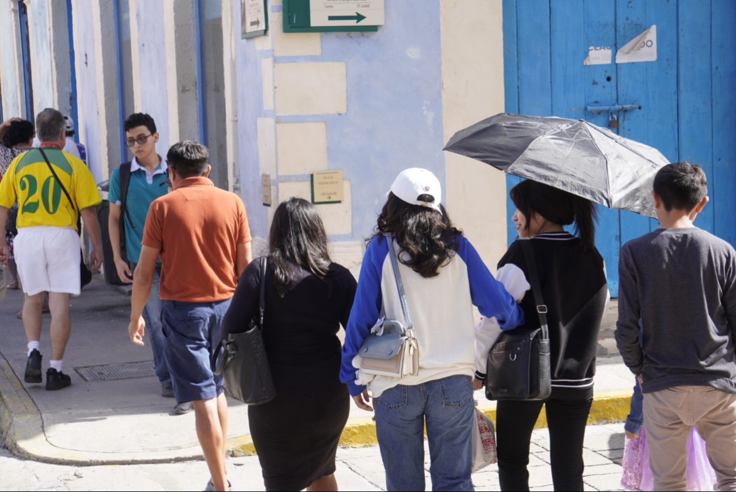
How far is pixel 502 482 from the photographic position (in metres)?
7.77

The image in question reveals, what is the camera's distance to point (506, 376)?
722cm

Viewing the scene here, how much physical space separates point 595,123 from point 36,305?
464 cm

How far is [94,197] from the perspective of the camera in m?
13.1

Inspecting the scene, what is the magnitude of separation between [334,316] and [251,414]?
1.78 feet

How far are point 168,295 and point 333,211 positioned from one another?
387 centimetres

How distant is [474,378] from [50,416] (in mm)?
4719

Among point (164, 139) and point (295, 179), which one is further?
point (164, 139)

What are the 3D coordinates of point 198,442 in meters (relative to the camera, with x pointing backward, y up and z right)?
(-10.67, -1.17, -1.01)

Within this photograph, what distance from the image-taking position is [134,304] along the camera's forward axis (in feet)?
31.0

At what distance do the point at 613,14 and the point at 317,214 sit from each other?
7060 mm

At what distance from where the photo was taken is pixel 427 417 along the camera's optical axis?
6.86 meters

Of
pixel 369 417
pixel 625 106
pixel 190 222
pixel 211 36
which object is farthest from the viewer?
pixel 211 36

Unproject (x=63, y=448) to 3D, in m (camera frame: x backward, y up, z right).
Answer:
(-10.52, -1.19, -1.79)

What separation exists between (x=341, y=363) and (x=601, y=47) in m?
7.34

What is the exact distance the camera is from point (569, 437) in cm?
762

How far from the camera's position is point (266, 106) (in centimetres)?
1301

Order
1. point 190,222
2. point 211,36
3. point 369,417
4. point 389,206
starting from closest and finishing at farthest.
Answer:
1. point 389,206
2. point 190,222
3. point 369,417
4. point 211,36

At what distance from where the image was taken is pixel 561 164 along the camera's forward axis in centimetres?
745

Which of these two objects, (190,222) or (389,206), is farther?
(190,222)

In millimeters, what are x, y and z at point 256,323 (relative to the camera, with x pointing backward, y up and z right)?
(-7391, -319, -463)

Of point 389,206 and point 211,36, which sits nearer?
point 389,206

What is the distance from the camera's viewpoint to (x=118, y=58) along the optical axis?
2214cm
